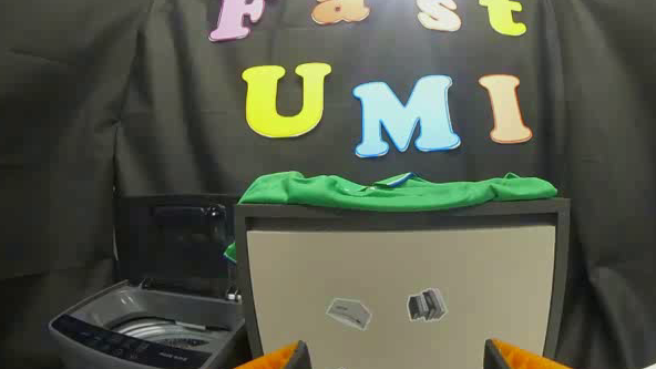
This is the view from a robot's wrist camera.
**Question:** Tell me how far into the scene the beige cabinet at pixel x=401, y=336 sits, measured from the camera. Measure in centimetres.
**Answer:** That's 39.5 cm.

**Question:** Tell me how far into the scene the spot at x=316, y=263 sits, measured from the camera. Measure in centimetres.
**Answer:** That's 40.1 cm.

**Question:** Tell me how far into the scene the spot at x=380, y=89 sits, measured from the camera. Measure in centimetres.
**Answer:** That's 121.8 cm.

